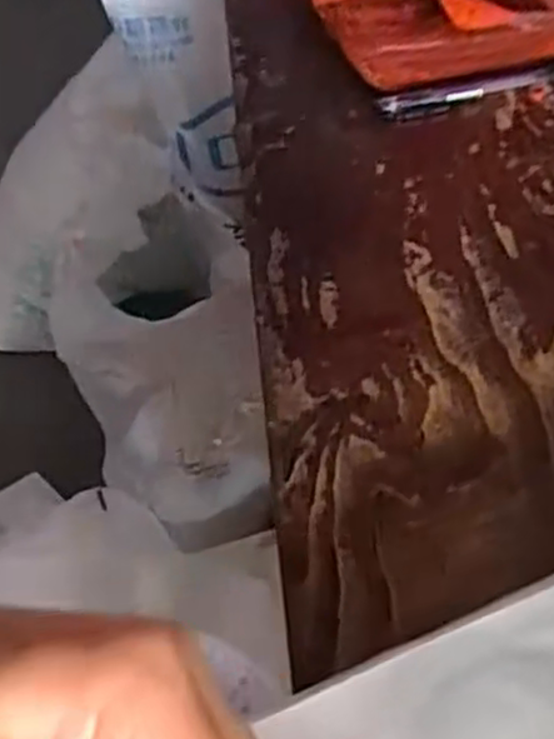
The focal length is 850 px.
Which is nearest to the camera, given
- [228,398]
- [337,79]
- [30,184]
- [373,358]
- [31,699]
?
[31,699]

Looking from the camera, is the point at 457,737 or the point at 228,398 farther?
the point at 228,398

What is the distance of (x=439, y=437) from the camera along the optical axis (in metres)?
0.338

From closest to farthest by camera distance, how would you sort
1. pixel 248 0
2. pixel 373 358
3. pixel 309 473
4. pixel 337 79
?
pixel 309 473
pixel 373 358
pixel 337 79
pixel 248 0

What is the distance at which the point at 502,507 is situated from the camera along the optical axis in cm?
31.6

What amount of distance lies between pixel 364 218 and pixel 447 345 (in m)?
0.093

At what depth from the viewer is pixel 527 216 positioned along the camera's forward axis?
42.8 cm

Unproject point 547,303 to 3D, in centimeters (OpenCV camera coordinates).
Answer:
(12.3, -3.0, 38.6)

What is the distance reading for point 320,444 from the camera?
33.7cm

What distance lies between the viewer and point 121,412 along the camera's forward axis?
1.183 m

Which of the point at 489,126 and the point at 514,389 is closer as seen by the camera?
the point at 514,389

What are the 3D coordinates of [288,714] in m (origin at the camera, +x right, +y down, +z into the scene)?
(0.003, 0.102, 0.243)

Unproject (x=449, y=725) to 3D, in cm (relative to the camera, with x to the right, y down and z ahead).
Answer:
(5.0, 10.3, 23.8)

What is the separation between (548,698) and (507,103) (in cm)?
35.7

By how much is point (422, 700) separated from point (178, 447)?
2.384ft

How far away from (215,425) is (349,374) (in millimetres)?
587

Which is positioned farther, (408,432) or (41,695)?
(408,432)

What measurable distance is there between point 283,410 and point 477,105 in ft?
0.810

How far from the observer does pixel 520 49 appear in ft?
1.663

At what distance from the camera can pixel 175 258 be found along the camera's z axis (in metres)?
1.011

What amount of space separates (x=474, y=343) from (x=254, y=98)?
20.9cm

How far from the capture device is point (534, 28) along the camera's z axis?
0.496 m

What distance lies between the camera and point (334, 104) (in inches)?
19.37
